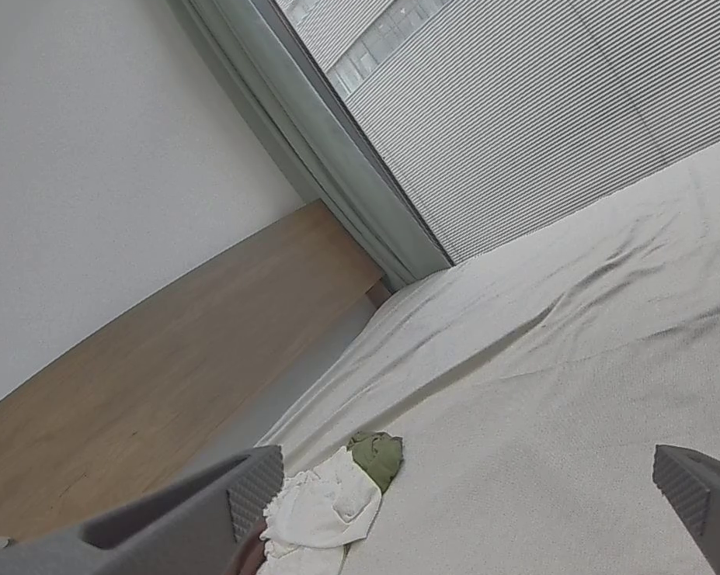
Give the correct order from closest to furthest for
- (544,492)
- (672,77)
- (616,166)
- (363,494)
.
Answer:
1. (544,492)
2. (363,494)
3. (672,77)
4. (616,166)

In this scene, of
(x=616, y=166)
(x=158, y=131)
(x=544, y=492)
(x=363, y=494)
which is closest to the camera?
(x=544, y=492)

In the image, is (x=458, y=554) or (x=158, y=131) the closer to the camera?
(x=458, y=554)

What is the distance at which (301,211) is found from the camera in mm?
1487

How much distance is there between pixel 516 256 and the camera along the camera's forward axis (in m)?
0.986

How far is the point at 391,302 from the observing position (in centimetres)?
144.8

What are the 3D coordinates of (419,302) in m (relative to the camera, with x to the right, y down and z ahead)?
(0.177, 0.045, 1.211)

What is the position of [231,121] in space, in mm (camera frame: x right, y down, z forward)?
(-519, -626, 1509)

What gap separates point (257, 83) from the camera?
1.382 m

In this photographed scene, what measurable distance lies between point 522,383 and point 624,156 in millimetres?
848

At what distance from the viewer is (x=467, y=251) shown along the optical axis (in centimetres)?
142.9

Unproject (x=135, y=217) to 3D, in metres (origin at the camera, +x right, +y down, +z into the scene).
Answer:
(-0.688, -0.195, 1.182)

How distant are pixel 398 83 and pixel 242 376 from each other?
1046 millimetres

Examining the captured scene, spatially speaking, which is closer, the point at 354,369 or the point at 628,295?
the point at 628,295

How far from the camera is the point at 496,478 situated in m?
0.397

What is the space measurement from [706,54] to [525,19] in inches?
20.40

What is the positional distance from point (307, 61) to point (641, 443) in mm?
1556

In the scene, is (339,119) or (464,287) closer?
(464,287)

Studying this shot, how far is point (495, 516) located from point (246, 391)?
2.971ft

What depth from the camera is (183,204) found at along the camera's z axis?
129.3 cm

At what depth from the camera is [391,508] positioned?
0.485 meters

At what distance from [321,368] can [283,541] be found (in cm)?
85.7

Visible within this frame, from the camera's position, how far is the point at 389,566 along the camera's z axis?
399 mm
